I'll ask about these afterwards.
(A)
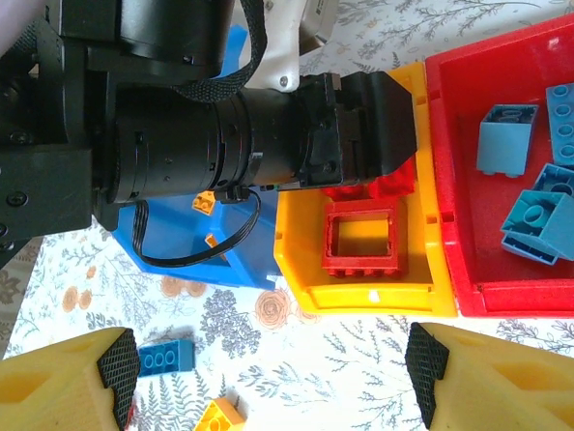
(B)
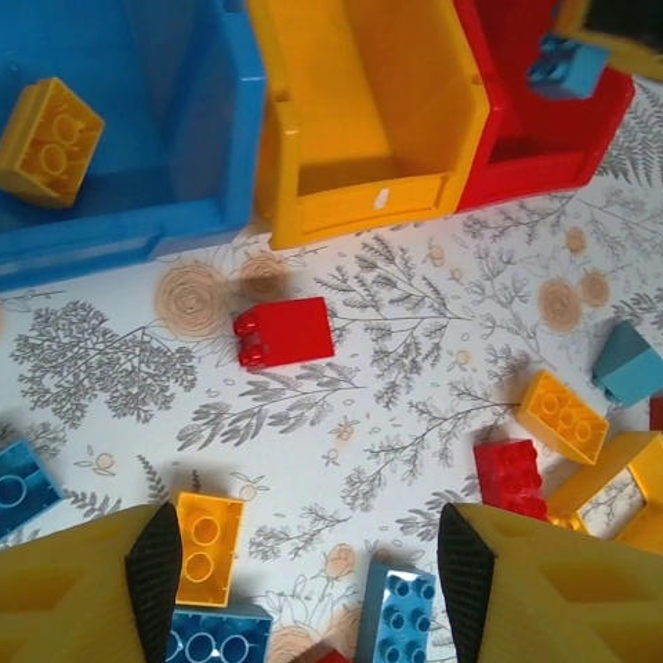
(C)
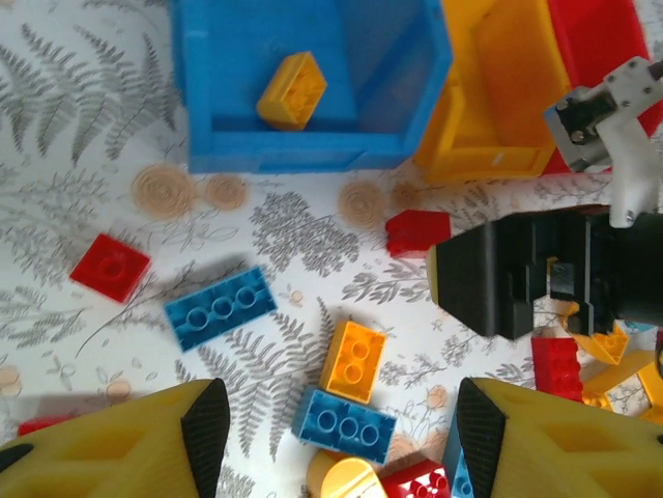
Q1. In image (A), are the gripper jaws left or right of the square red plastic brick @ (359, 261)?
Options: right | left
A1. left

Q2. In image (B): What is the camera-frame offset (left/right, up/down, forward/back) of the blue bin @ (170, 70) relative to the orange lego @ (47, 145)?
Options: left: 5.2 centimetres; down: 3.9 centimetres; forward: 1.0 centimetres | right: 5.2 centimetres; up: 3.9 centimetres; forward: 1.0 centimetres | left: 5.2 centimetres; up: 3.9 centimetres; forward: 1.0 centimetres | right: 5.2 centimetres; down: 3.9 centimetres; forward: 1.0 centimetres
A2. right: 5.2 centimetres; up: 3.9 centimetres; forward: 1.0 centimetres

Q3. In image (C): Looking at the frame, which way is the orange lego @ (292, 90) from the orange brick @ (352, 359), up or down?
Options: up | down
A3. up

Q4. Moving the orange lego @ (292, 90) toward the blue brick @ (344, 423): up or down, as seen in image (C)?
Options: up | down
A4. down

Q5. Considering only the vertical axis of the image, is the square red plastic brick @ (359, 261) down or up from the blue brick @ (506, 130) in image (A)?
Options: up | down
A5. down

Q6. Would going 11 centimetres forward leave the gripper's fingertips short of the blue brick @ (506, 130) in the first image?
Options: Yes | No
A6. Yes

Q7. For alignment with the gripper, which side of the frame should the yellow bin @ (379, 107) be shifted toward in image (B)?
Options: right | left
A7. left

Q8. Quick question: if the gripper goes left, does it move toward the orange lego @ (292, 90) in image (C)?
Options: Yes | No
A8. Yes

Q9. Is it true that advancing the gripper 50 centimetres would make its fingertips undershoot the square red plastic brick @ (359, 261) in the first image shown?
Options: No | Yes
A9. No

